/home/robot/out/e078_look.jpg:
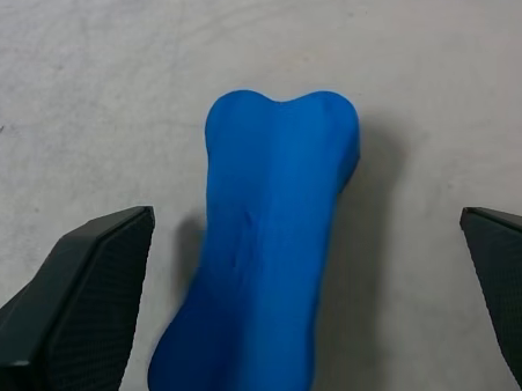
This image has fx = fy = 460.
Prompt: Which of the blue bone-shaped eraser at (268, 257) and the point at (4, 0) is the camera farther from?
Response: The point at (4, 0).

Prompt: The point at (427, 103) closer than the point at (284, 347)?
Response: No.

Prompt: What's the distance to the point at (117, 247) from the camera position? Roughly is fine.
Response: 8 centimeters.

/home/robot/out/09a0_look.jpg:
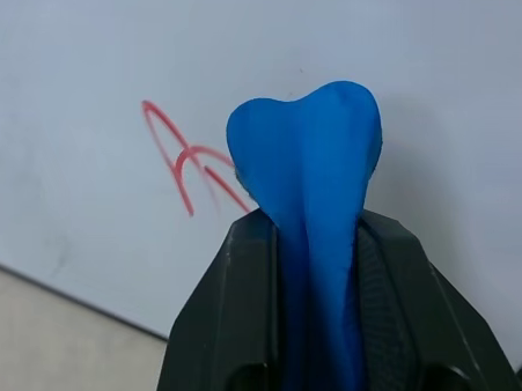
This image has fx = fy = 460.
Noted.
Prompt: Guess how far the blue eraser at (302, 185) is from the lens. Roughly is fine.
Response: 9 centimeters.

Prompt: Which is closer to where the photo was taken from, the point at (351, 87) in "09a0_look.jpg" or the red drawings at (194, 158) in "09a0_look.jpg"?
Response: The point at (351, 87) in "09a0_look.jpg".

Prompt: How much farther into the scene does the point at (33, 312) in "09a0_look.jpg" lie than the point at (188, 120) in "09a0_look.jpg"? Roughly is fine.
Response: 8 centimeters.

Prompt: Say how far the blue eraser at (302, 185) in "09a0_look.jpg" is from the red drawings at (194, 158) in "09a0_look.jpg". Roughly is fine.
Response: 9 centimeters.

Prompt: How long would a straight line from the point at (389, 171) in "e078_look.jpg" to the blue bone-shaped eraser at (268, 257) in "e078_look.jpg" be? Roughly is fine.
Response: 4 centimeters.

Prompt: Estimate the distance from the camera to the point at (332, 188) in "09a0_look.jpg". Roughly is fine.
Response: 9 centimeters.

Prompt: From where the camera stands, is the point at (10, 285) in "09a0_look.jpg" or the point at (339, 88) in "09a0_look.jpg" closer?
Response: The point at (339, 88) in "09a0_look.jpg".

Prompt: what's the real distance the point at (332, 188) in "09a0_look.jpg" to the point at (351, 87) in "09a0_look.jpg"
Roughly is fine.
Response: 2 centimeters.

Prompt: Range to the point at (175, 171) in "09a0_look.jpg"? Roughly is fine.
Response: 18 centimeters.

